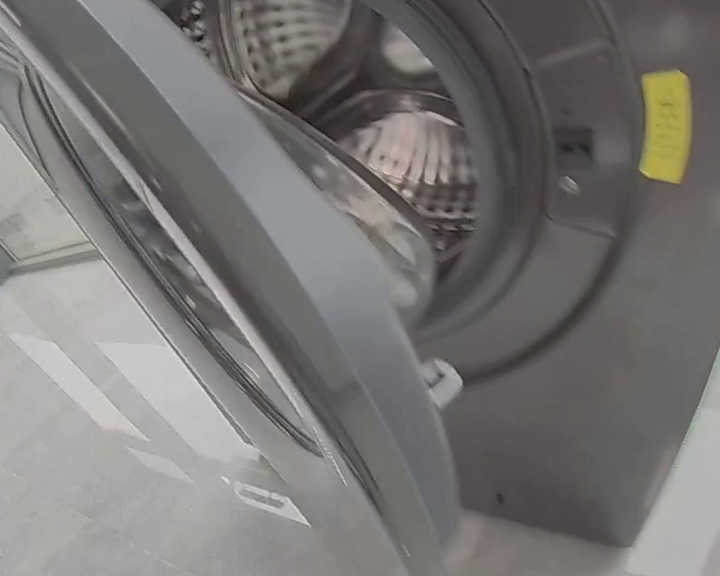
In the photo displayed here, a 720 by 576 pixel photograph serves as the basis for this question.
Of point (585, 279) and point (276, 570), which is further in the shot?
point (276, 570)

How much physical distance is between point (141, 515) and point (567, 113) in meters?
0.817

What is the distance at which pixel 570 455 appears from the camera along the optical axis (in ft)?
1.318

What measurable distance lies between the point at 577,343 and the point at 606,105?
0.526 feet

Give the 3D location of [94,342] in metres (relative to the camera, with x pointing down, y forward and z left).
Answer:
(0.132, 1.286, 0.782)

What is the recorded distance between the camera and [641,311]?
0.287 meters

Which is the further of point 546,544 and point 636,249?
point 546,544

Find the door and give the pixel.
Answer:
[204,223]

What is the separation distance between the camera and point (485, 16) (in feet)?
0.746

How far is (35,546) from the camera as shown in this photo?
0.703 m

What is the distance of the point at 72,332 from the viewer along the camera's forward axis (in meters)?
1.413

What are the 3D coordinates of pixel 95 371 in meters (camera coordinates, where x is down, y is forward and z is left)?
(0.197, 1.149, 0.705)

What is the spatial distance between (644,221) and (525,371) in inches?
6.00

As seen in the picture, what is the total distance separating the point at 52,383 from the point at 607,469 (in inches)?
53.90

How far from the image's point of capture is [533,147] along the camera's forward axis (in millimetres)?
261

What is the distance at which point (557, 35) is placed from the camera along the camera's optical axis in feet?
0.717

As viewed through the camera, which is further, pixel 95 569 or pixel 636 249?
pixel 95 569

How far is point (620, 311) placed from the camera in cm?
29.5
